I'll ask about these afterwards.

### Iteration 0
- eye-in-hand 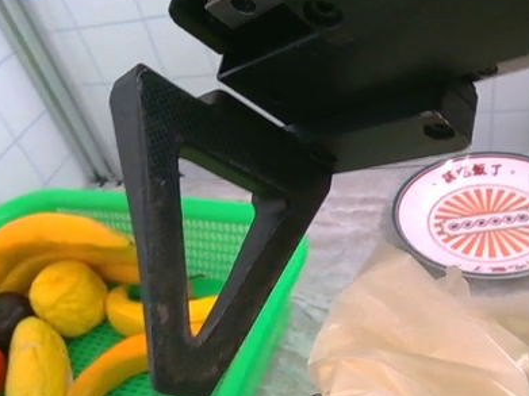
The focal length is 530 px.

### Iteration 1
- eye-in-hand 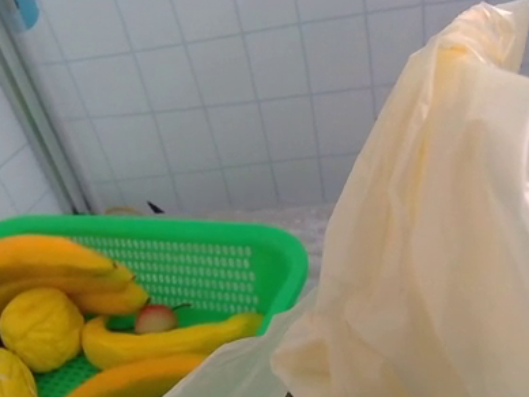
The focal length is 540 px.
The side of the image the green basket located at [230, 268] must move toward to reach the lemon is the left.
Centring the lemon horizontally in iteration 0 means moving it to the right.
